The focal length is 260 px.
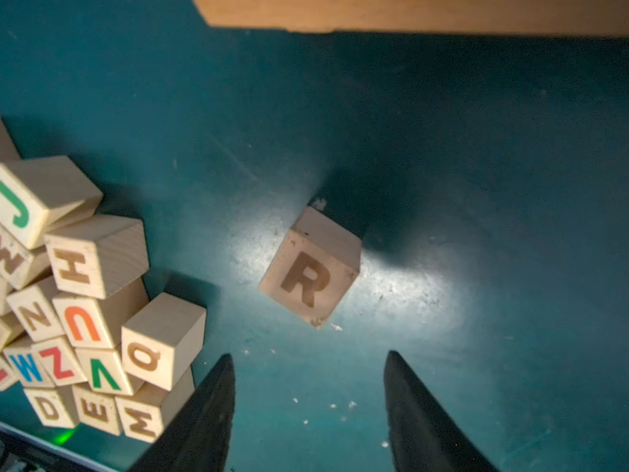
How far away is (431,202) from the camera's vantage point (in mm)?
114

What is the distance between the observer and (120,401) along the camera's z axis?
15.0cm

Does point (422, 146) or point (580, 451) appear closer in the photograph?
point (422, 146)

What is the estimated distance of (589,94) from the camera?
9.5cm

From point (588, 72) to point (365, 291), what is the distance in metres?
0.110

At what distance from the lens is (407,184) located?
11.4cm

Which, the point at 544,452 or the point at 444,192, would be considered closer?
the point at 444,192

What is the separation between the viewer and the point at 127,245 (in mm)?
133

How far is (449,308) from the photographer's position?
0.128 m

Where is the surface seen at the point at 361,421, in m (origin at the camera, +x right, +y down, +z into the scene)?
(0.027, 0.100, 0.158)

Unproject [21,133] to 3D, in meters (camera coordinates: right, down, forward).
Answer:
(-0.165, -0.054, 0.138)

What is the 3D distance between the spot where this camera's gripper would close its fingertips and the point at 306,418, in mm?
89

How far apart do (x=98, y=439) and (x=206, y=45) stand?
29.5 centimetres

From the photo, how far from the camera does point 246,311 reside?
148 mm

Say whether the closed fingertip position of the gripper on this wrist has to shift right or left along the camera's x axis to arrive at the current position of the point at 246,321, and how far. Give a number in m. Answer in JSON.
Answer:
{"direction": "left", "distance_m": 0.035}

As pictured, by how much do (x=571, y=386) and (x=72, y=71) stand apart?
0.276m

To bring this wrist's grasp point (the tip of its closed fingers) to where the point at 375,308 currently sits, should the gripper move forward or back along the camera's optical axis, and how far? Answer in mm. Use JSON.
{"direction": "forward", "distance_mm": 38}

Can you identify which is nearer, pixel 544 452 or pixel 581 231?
pixel 581 231

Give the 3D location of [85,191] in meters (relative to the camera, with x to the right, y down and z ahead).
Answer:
(-0.121, -0.022, 0.133)

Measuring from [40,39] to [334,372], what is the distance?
22.0 centimetres

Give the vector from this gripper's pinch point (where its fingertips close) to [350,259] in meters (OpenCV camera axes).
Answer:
(0.018, -0.040, 0.006)

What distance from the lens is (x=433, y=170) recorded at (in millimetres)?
111

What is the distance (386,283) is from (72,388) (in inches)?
8.25

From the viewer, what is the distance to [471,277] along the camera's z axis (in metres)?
0.121
